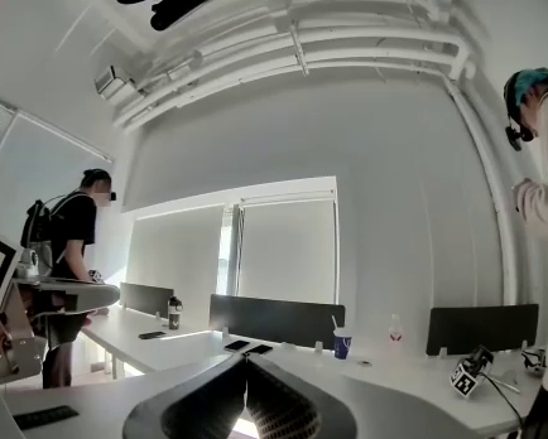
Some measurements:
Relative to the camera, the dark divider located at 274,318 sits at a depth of 93.6 cm.
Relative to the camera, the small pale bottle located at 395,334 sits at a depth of 68.7 cm.
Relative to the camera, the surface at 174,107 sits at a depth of 213.1 cm.
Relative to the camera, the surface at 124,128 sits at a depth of 185.6 cm.
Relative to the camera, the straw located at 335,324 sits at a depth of 83.1 cm.
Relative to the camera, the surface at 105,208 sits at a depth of 158.8 cm.
